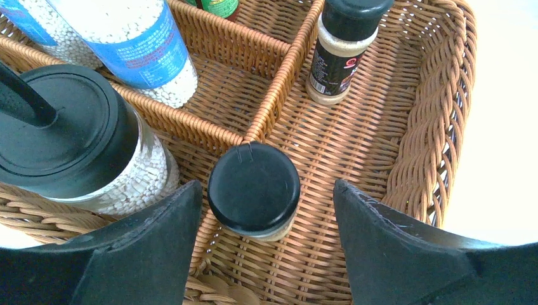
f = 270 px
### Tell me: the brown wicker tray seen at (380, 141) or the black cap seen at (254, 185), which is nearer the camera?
The black cap

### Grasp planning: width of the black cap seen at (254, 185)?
About 3.9 cm

